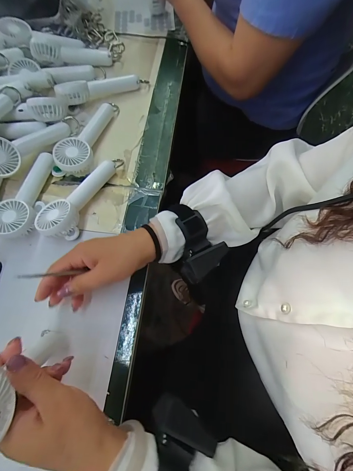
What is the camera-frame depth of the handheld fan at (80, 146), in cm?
39.5
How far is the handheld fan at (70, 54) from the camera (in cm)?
45.0
